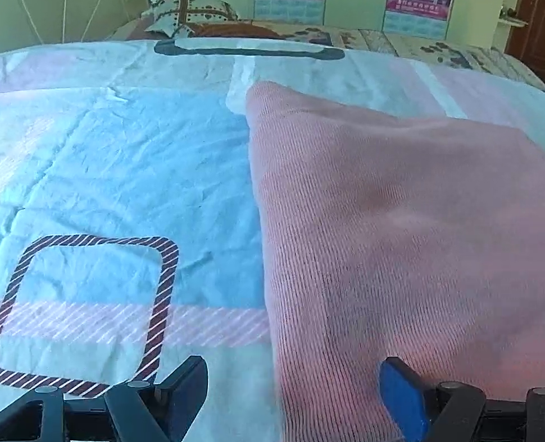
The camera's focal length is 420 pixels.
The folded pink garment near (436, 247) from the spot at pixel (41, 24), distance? 1317 mm
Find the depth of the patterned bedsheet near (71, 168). 298 mm
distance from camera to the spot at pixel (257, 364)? 186 mm
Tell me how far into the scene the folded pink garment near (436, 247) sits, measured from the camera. 196 mm
